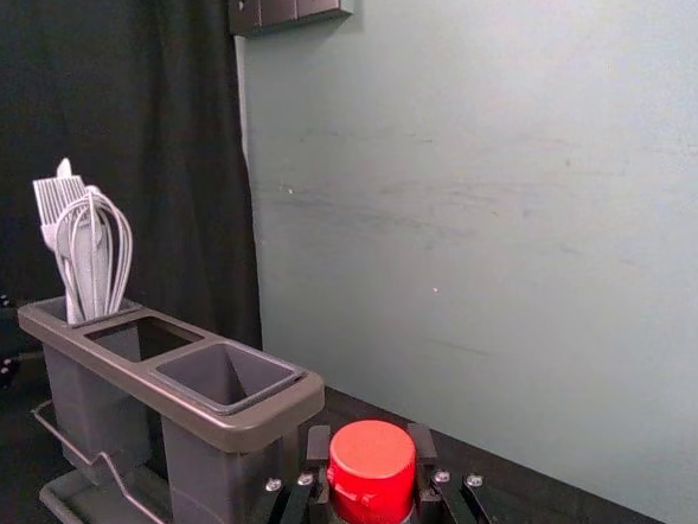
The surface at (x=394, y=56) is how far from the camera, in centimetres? 72.5 centimetres.
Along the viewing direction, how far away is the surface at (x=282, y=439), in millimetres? 215 millimetres.
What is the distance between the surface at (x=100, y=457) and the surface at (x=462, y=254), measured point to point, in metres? 0.559 metres.
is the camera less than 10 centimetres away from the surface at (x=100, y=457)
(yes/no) No.
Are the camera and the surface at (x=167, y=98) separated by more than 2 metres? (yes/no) No.
